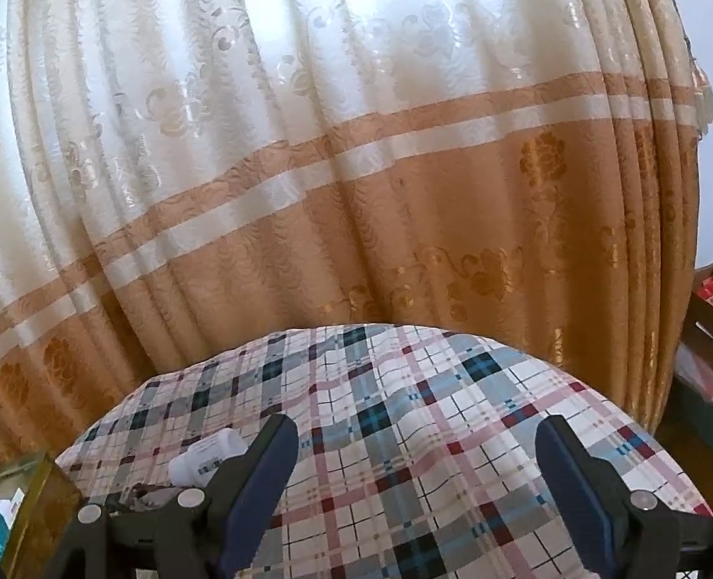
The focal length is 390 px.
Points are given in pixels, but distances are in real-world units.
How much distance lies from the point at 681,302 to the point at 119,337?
89.6cm

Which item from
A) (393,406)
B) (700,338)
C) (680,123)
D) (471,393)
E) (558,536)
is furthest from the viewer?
(700,338)

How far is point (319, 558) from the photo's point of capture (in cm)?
16.3

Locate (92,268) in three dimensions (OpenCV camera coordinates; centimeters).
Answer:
(-35.6, -3.5, 43.0)

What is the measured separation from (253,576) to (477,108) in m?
0.514

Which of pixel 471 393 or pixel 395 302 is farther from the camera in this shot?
pixel 395 302

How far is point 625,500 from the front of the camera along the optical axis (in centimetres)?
5.9

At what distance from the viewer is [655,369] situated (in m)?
0.545

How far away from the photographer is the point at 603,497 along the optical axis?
6.2cm

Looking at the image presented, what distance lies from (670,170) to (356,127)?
1.514 ft

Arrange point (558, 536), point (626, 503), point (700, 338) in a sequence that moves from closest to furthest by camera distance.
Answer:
1. point (626, 503)
2. point (558, 536)
3. point (700, 338)

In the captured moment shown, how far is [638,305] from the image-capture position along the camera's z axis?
0.488 m

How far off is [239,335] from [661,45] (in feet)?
2.378

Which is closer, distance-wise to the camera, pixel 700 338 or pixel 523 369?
pixel 523 369

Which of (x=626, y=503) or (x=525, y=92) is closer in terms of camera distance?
(x=626, y=503)

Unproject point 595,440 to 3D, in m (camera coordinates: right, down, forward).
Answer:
(0.119, 0.076, 0.156)

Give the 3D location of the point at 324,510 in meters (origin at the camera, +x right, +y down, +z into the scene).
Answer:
(-0.022, 0.123, 0.192)

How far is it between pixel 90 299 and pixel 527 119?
2.139ft

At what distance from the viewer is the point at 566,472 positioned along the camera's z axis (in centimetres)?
8.0

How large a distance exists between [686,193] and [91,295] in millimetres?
880

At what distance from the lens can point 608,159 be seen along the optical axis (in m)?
0.414

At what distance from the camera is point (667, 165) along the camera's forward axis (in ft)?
1.366

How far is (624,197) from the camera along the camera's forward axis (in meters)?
0.436
